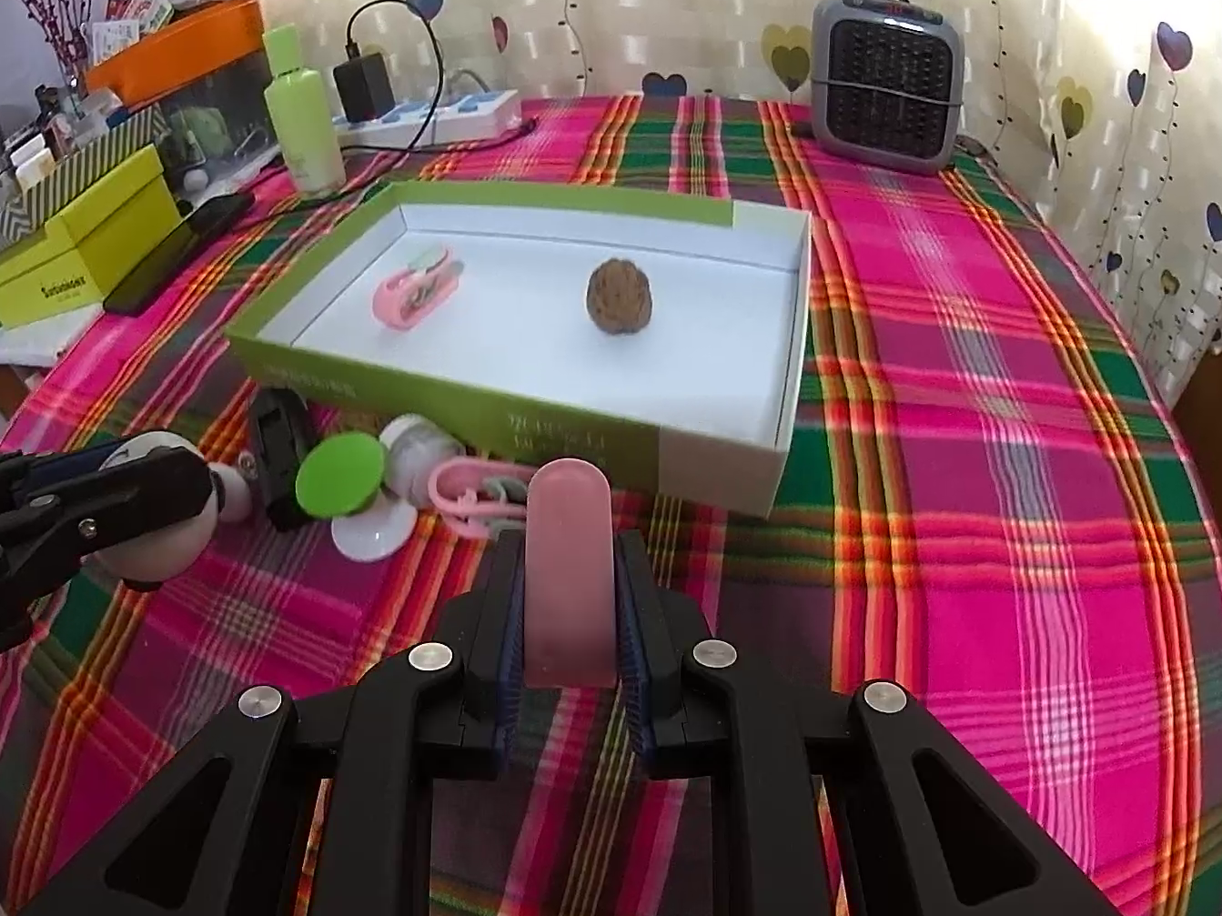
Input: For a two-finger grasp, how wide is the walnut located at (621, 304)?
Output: 2.7 centimeters
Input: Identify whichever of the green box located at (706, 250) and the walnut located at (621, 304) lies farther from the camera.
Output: the green box
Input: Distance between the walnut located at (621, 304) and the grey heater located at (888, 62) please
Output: 29.3 centimeters
